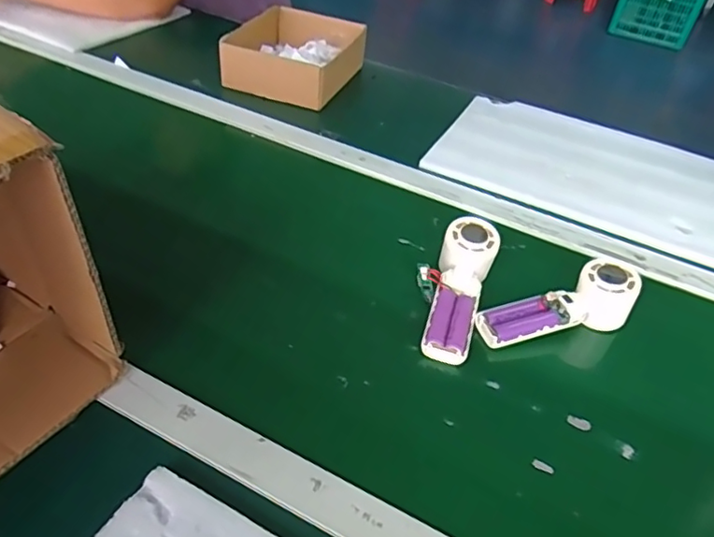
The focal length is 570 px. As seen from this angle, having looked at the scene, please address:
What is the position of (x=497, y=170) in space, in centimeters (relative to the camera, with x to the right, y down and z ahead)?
(19.5, -13.5, 79.6)

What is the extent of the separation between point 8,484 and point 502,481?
37.0cm

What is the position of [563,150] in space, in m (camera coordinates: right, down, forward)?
(0.308, -0.176, 0.858)

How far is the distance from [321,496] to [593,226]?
495 mm

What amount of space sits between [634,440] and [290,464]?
0.981ft

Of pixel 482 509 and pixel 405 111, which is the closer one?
pixel 482 509

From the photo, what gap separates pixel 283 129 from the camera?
32.09 inches

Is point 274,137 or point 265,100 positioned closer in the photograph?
point 274,137

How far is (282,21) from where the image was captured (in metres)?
1.028

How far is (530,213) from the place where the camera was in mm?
726

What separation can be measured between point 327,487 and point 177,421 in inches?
5.24

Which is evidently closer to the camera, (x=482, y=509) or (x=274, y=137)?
(x=482, y=509)

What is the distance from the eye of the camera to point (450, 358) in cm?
53.8

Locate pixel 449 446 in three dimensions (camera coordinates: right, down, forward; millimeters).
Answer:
(78, 149, 479)

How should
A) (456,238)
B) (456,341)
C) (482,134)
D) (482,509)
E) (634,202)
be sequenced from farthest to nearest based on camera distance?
1. (482,134)
2. (634,202)
3. (456,238)
4. (456,341)
5. (482,509)

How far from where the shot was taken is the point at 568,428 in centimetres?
50.0

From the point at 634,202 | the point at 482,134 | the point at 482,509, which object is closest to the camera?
the point at 482,509

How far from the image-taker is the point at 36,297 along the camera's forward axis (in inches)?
21.49

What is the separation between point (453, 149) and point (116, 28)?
0.669m

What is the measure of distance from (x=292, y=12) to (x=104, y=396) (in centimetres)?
79.2

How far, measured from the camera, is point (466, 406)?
0.509 meters

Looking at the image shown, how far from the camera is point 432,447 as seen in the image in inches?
18.78

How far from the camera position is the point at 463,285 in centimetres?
58.8
